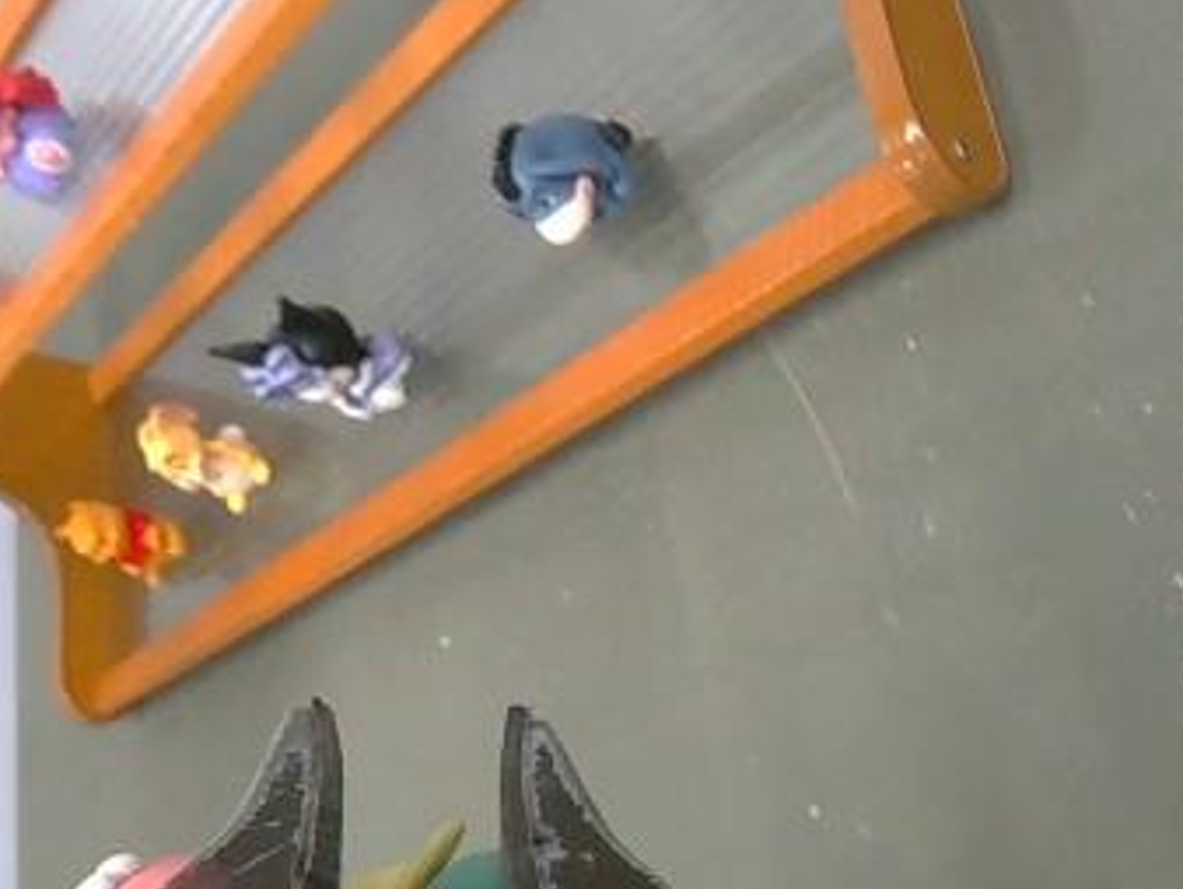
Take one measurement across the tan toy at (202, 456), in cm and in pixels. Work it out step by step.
True size ≈ 5.5 cm
Edges: (138, 428), (263, 482)
Size in the image = sqrt((263 - 138)^2 + (482 - 428)^2) = 136 px
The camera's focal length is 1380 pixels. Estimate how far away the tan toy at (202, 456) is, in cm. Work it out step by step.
Distance from the camera = focal length * true size / size in the image = 1380 * 5.5 / 136 = 55.8 cm
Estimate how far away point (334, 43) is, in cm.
58.7
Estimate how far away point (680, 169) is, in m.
0.410
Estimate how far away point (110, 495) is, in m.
0.697
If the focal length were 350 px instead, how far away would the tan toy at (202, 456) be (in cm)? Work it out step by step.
Distance from the camera = focal length * true size / size in the image = 350 * 5.5 / 136 = 14.2 cm
